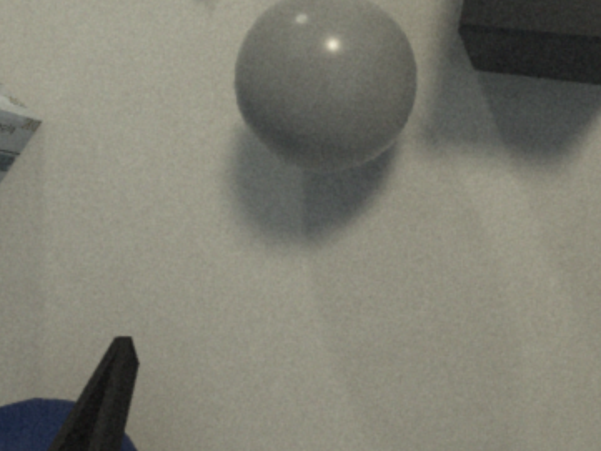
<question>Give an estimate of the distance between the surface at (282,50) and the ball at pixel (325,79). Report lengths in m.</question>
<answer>0.013 m</answer>
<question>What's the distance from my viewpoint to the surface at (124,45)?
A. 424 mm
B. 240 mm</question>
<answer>B. 240 mm</answer>
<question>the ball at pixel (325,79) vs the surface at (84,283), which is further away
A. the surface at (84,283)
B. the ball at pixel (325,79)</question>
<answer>A. the surface at (84,283)</answer>
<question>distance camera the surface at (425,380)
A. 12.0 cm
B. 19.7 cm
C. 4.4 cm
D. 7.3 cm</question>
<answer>B. 19.7 cm</answer>
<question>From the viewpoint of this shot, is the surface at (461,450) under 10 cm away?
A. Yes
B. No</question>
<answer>B. No</answer>
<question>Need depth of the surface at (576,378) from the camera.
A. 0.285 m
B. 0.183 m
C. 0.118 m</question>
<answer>B. 0.183 m</answer>
